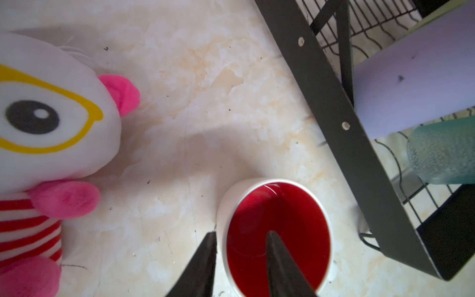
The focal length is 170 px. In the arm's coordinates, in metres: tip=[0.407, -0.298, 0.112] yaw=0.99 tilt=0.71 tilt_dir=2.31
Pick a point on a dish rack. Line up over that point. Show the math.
Dish rack: pixel (294, 24)
Spot straight below the gripper: (222, 213)
Error right in the image ≈ 0.064 m
Error up in the image ≈ 0.185 m
Image right, in the arm's axes = (cos(yaw), sin(yaw)) = (cos(0.99), sin(0.99)) = (0.549, 0.836)
Image up, in the arm's axes = (-sin(yaw), cos(yaw)) = (-0.836, 0.549)
Move = error right × image right + error up × image up = 0.064 × (0.549, 0.836) + 0.185 × (-0.836, 0.549) = (-0.120, 0.155) m
Goal = tip + move = (0.407, -0.298) + (-0.120, 0.155) = (0.287, -0.143) m
Length of the move = √((-0.120)² + 0.155²) = 0.196 m
Lined up before moving (within 0.02 m)? 0.196 ≥ 0.02, so no
